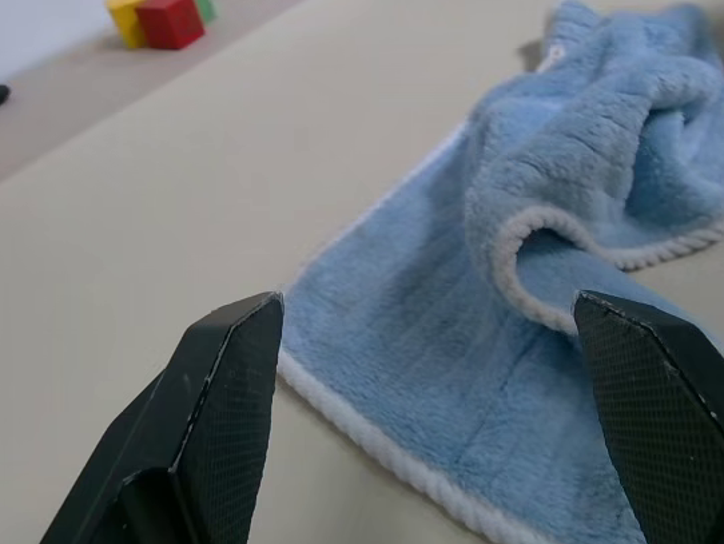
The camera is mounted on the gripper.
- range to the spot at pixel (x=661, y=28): 25.6 cm
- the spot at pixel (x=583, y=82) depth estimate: 23.1 cm
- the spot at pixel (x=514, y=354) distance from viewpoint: 17.4 cm
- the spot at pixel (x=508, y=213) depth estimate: 16.0 cm
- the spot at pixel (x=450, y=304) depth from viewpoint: 19.8 cm
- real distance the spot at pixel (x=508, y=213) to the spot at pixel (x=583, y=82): 11.2 cm
